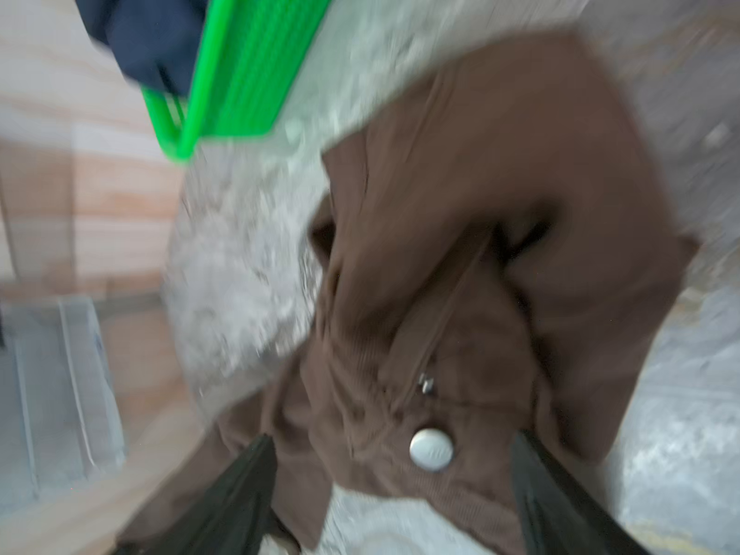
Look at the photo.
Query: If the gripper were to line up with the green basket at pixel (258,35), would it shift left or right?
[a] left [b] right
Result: [a] left
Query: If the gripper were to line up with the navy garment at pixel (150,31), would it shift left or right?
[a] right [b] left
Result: [b] left
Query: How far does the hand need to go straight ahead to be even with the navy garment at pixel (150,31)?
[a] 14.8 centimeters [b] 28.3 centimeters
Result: [b] 28.3 centimeters
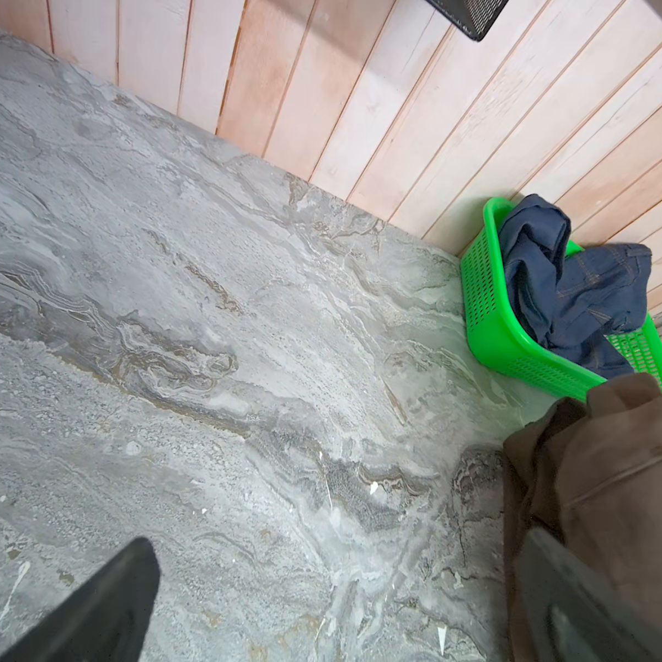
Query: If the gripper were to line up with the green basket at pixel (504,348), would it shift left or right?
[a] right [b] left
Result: [a] right
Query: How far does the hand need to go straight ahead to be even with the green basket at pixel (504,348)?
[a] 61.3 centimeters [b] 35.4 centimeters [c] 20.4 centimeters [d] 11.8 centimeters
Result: [b] 35.4 centimeters
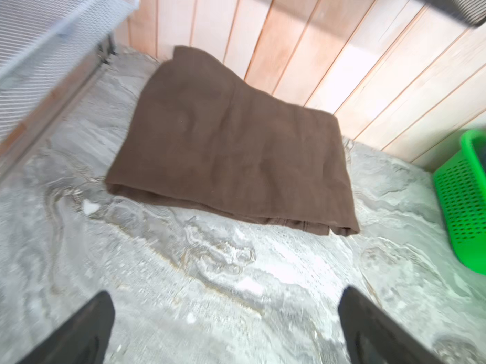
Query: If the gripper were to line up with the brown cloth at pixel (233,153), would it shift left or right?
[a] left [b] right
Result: [b] right
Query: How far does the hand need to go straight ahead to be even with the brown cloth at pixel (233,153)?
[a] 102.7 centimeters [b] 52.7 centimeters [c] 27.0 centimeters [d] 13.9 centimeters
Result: [c] 27.0 centimeters
